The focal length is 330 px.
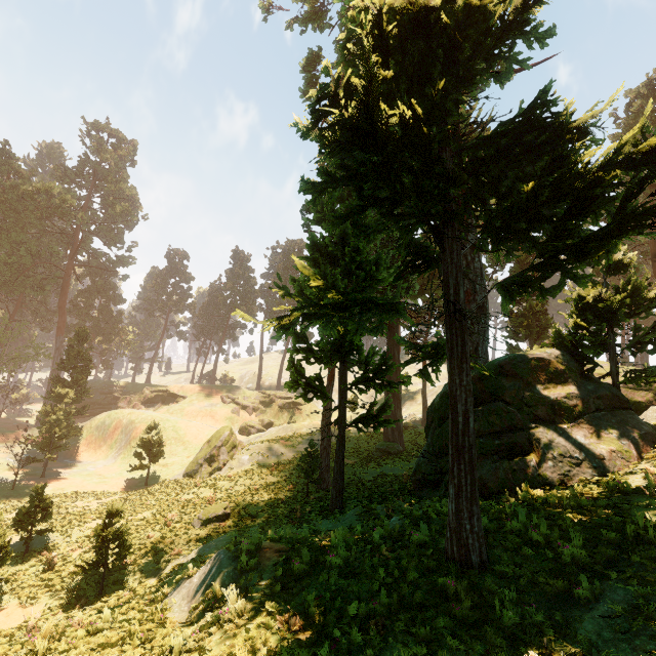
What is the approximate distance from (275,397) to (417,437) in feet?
110

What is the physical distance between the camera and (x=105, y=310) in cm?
6031

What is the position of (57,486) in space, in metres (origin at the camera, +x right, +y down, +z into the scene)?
(-25.31, 14.84, 30.73)

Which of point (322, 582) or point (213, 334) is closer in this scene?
point (322, 582)

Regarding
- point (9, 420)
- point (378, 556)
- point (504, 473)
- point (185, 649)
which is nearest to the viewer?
point (185, 649)

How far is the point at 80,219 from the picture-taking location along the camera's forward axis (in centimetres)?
5156

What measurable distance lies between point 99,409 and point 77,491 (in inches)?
1368

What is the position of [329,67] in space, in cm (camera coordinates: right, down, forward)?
(3, -477, 600)

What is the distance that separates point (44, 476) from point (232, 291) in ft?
139

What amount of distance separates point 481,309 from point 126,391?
6569 centimetres

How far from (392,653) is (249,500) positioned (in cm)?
1978

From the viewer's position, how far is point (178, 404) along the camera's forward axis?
2240 inches

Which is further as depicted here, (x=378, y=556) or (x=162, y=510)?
(x=162, y=510)

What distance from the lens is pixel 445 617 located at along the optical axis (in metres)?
5.05

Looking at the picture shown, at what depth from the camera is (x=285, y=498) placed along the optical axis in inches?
875

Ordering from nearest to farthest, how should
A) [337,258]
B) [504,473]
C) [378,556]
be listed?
[378,556] → [504,473] → [337,258]

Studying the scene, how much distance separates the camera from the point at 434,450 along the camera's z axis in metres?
16.0

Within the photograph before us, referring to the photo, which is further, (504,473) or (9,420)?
(9,420)

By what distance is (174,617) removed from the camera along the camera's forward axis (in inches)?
293

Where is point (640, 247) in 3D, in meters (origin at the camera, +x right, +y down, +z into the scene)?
(41.48, -10.69, 43.59)

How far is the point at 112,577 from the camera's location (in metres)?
15.1

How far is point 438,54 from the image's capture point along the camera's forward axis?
7020mm

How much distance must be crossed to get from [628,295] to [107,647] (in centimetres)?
1921
